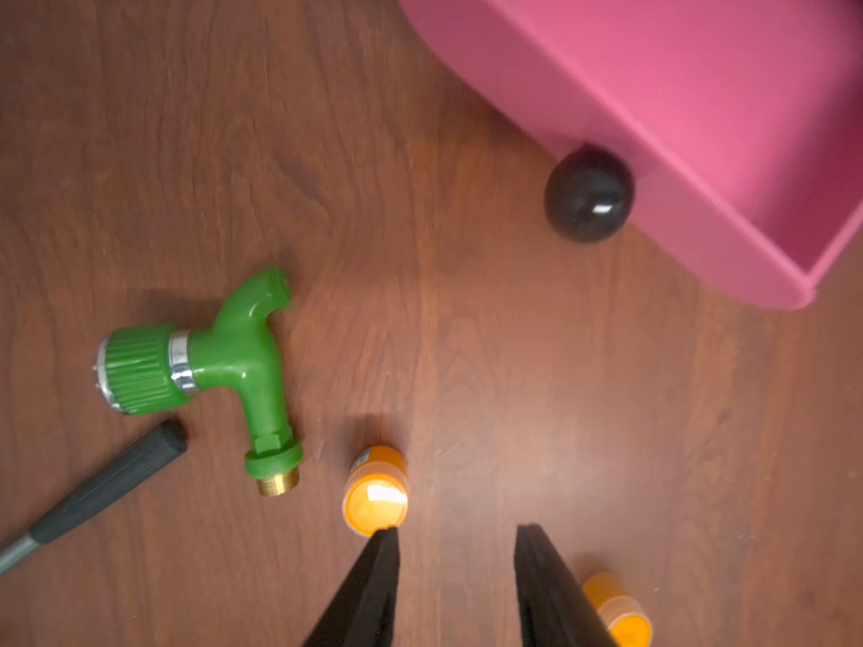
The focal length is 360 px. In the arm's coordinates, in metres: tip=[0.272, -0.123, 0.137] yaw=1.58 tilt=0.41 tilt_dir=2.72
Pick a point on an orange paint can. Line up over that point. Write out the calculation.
Orange paint can: at (377, 499)
Where the gripper would land: (424, 398)
Offset right in the image: about -0.026 m
Offset up in the image: about -0.039 m
Image right, in the arm's axes = (cos(yaw), sin(yaw)) = (cos(1.58), sin(1.58)) = (-0.009, 1.000)
Image up, in the arm's axes = (-sin(yaw), cos(yaw)) = (-1.000, -0.009)
Move = offset right * image right + offset up * image up = -0.026 * (-0.009, 1.000) + (-0.039) * (-1.000, -0.009) = (0.039, -0.026) m
Target = tip + move = (0.272, -0.123) + (0.039, -0.026) = (0.311, -0.149) m
Length of the move = sqrt(0.039^2 + (-0.026)^2) = 0.047 m
Lined up before moving (within 0.02 m)? 0.047 >= 0.02, so no
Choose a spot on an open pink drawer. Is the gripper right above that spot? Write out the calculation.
Open pink drawer: at (736, 140)
Where the gripper would land: (424, 398)
Offset right in the image: about 0.115 m
Offset up in the image: about 0.113 m
Image right, in the arm's axes = (cos(yaw), sin(yaw)) = (cos(1.58), sin(1.58)) = (-0.009, 1.000)
Image up, in the arm's axes = (-sin(yaw), cos(yaw)) = (-1.000, -0.009)
Move = offset right * image right + offset up * image up = 0.115 * (-0.009, 1.000) + 0.113 * (-1.000, -0.009) = (-0.114, 0.114) m
Target = tip + move = (0.272, -0.123) + (-0.114, 0.114) = (0.158, -0.009) m
Length of the move = sqrt((-0.114)^2 + 0.114^2) = 0.161 m
Lined up (within 0.02 m)? 0.161 >= 0.02, so no
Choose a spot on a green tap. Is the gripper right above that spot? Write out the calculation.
Green tap: at (218, 364)
Where the gripper would land: (424, 398)
Offset right in the image: about -0.098 m
Offset up in the image: about 0.029 m
Image right, in the arm's axes = (cos(yaw), sin(yaw)) = (cos(1.58), sin(1.58)) = (-0.009, 1.000)
Image up, in the arm's axes = (-sin(yaw), cos(yaw)) = (-1.000, -0.009)
Move = offset right * image right + offset up * image up = -0.098 * (-0.009, 1.000) + 0.029 * (-1.000, -0.009) = (-0.028, -0.098) m
Target = tip + move = (0.272, -0.123) + (-0.028, -0.098) = (0.244, -0.221) m
Length of the move = sqrt((-0.028)^2 + (-0.098)^2) = 0.102 m
Lined up (within 0.02 m)? 0.102 >= 0.02, so no
